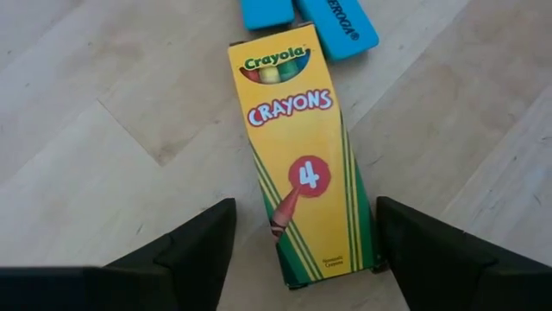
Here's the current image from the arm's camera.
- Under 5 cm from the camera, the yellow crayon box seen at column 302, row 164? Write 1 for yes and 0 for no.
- 0
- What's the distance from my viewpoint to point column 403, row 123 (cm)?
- Depth: 9.9 cm.
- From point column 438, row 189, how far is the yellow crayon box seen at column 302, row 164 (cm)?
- roughly 4.8 cm
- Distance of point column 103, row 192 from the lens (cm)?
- Roughly 10.2 cm.
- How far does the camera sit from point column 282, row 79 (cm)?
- I'd estimate 9.7 cm.
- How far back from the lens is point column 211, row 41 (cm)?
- About 10.8 cm.
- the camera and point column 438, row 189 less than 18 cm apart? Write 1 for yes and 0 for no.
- 1
